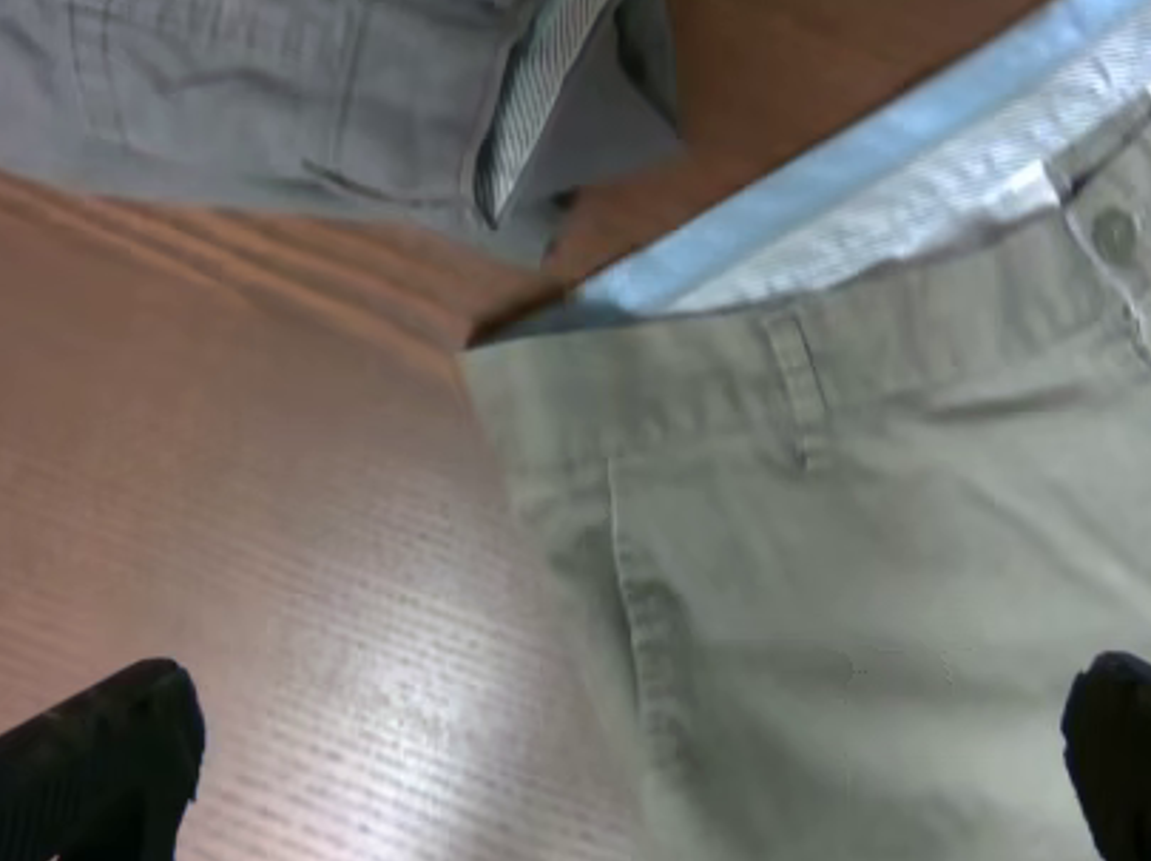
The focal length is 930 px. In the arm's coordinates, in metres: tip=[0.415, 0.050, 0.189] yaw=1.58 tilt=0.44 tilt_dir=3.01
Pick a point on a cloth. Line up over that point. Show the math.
Cloth: at (1146, 433)
Where the gripper would land: (593, 469)
Error right in the image ≈ 0.182 m
Error up in the image ≈ 0.013 m
Image right, in the arm's axes = (cos(yaw), sin(yaw)) = (cos(1.58), sin(1.58)) = (-0.009, 1.000)
Image up, in the arm's axes = (-sin(yaw), cos(yaw)) = (-1.000, -0.009)
Move = error right · image right + error up · image up = 0.182 · (-0.009, 1.000) + 0.013 · (-1.000, -0.009) = (-0.015, 0.182) m
Target = tip + move = (0.415, 0.050) + (-0.015, 0.182) = (0.400, 0.232) m
Length of the move = √((-0.015)² + 0.182²) = 0.183 m
Lined up before the move (within 0.02 m)? 0.183 ≥ 0.02, so no
